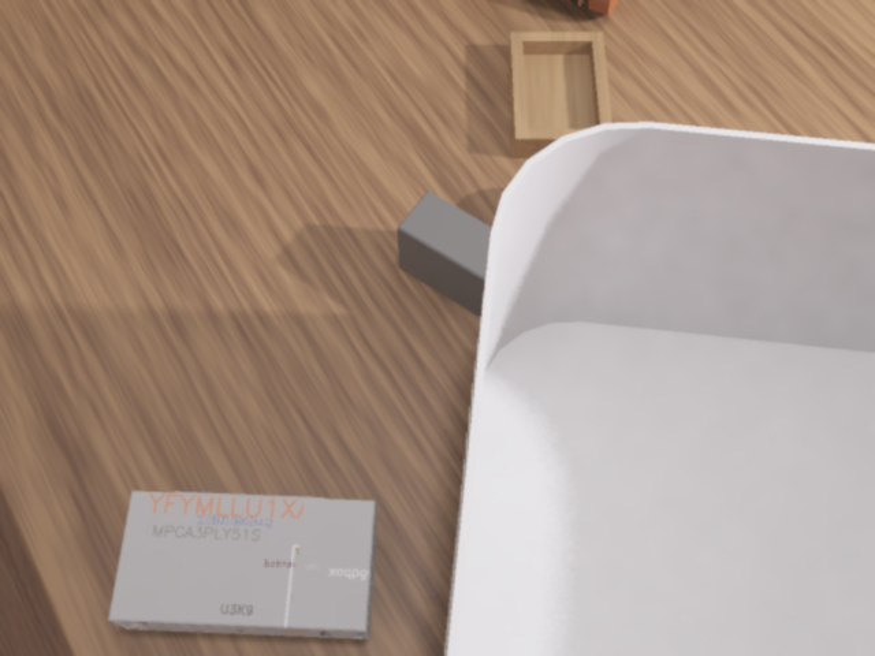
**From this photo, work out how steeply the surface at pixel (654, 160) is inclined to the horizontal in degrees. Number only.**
90

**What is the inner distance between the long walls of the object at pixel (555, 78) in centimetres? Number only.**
4.8

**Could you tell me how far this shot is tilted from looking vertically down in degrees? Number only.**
25

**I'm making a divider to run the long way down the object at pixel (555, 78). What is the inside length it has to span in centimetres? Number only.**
7.4

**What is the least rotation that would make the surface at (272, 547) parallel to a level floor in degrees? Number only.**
0

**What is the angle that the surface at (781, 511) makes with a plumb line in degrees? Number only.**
90

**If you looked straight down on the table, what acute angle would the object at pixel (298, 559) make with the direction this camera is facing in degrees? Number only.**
89

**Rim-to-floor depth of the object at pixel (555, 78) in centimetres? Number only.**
1.4

